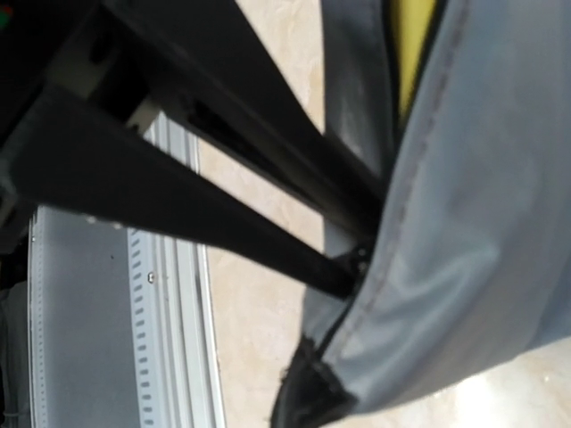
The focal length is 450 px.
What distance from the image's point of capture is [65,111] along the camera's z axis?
0.070 meters

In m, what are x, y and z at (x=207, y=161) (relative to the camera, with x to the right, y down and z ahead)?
(-0.057, -0.040, 0.347)

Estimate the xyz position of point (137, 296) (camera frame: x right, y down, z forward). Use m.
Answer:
(-0.131, 0.075, 0.403)

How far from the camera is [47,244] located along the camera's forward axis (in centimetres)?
67.1

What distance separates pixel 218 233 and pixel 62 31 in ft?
0.148

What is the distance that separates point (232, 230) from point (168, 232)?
0.039 ft

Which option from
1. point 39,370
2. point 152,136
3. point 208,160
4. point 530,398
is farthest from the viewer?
point 39,370

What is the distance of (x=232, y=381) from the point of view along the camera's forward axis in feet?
0.960

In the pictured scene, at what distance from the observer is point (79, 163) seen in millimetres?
72

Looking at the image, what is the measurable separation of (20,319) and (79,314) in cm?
46.7

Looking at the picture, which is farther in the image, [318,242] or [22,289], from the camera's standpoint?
[22,289]

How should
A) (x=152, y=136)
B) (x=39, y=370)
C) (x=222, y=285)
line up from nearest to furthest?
1. (x=222, y=285)
2. (x=152, y=136)
3. (x=39, y=370)

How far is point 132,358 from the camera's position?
1.313ft

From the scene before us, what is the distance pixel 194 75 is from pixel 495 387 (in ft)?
0.545

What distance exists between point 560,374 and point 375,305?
12.1 cm

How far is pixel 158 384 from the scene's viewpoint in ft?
1.180

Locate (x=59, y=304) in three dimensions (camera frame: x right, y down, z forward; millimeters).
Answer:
(-310, 126, 592)

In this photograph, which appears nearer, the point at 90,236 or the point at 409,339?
the point at 409,339

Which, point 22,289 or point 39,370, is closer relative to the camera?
point 39,370

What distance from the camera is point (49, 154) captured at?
0.229ft

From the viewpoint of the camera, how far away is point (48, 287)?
64.2 cm

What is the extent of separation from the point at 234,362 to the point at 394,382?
9.01 inches

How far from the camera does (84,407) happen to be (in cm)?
48.6
